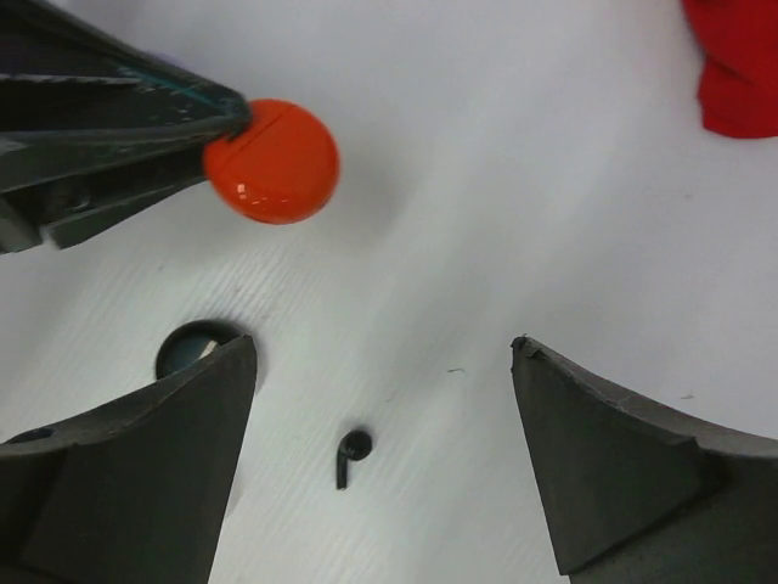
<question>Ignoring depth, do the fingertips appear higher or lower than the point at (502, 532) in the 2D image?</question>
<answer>Higher.</answer>
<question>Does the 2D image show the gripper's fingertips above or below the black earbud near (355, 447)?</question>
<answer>Above.</answer>
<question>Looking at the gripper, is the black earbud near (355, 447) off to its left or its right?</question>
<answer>Left.</answer>
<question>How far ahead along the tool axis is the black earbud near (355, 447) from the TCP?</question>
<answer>0.011m.</answer>
